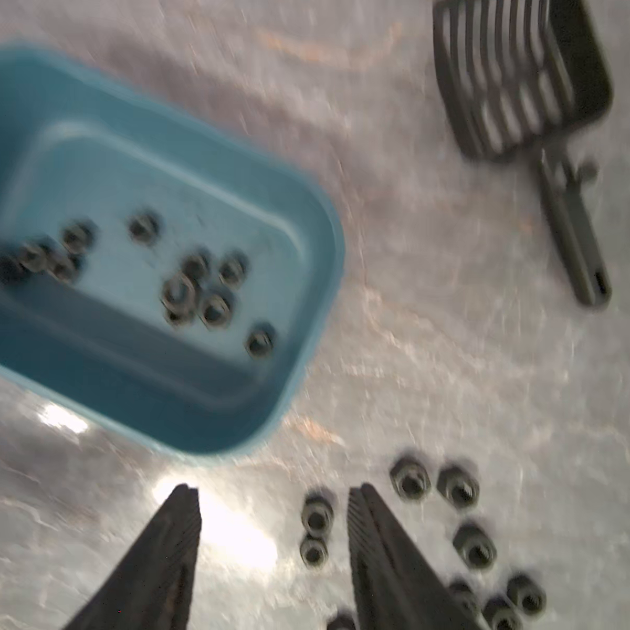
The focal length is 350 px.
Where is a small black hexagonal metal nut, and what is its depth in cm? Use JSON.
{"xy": [458, 489], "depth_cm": 25.7}
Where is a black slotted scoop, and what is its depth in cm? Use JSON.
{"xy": [521, 71], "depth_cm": 23.6}
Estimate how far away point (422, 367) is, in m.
0.259
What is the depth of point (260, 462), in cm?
25.6
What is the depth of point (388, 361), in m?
0.258
